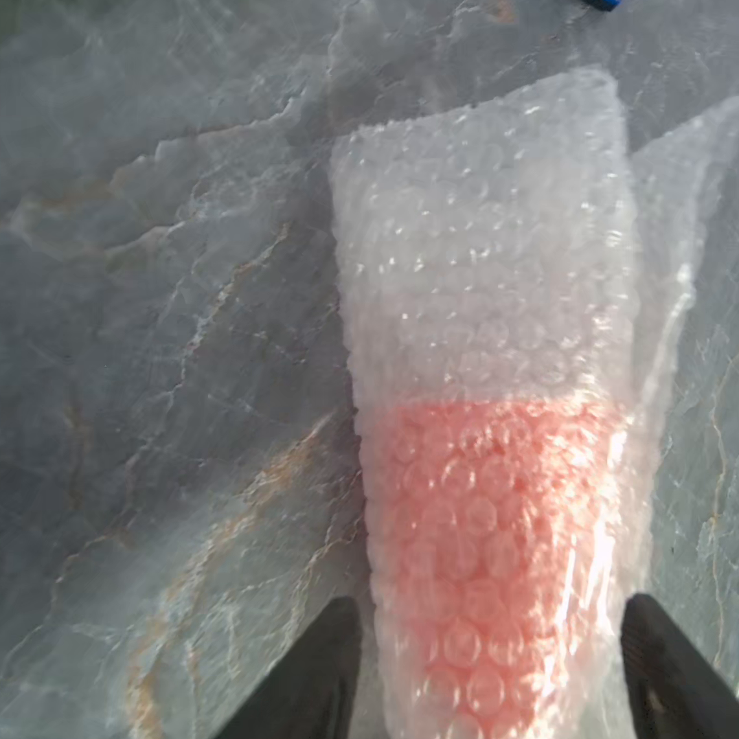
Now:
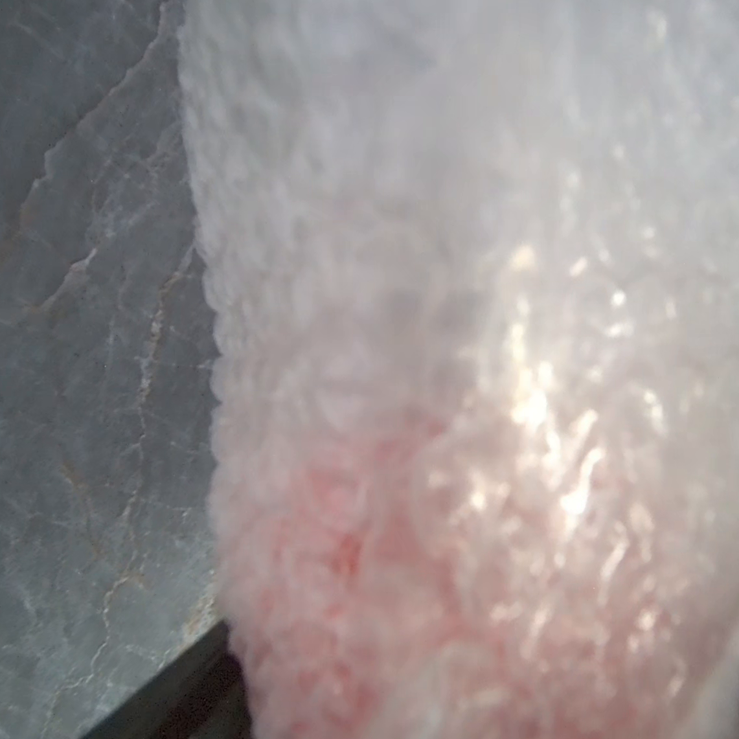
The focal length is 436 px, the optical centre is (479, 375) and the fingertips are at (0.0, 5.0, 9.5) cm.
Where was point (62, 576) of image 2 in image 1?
[9, 536]
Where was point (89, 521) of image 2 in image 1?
[78, 468]
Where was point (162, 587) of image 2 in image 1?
[149, 546]
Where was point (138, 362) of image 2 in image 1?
[195, 320]
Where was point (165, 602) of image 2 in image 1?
[147, 564]
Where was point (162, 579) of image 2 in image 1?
[153, 536]
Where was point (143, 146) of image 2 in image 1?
[251, 169]
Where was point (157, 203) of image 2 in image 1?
[252, 208]
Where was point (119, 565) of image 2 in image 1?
[100, 521]
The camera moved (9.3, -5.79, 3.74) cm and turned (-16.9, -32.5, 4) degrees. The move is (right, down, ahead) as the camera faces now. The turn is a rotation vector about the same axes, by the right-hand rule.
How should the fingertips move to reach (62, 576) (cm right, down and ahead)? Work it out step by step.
Same point in image 1: (9, 536)
Lens distortion: small
Corrected for the turn = (9, 536) rotated by (16.9, 32.5, -4) degrees = (380, 387)
Shift in x = 380 - 62 = 318 px
Pixels from centre = 380 - 479 = -99 px
Depth = (focal length * move right - pixels from centre * move ahead) / shift = (436 * 9.3 - (-99) * 3.74) / 318 = (4054.8 - (-370.26)) / 318 = 4425.06 / 318 = 13.9 cm
Right of the camera ≈ -13.3 cm
Down from the camera ≈ 6.0 cm
From the fingertips = (right, down, depth) - fingertips = (-13.3, 6.0, 13.9) - (0.0, 5.0, 9.5) = (-13.3, 1.0, 4.4) cm
Would the fingertips close on that exact spot? no
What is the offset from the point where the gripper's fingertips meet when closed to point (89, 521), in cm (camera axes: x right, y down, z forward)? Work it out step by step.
Same point in image 1: (78, 468)
Lens distortion: small
Corrected for the turn = (78, 468) rotated by (16.9, 32.5, -4) degrees = (407, 341)
Shift in x = 407 - 89 = 318 px
Pixels from centre = 407 - 479 = -72 px
Depth = (focal length * move right - pixels from centre * move ahead) / shift = (436 * 9.3 - (-72) * 3.74) / 318 = (4054.8 - (-269.28)) / 318 = 4324.08 / 318 = 13.6 cm
Right of the camera ≈ -12.2 cm
Down from the camera ≈ 4.3 cm
From the fingertips = (right, down, depth) - fingertips = (-12.2, 4.3, 13.6) - (0.0, 5.0, 9.5) = (-12.2, -0.7, 4.1) cm
Would the fingertips close on that exact spot? no
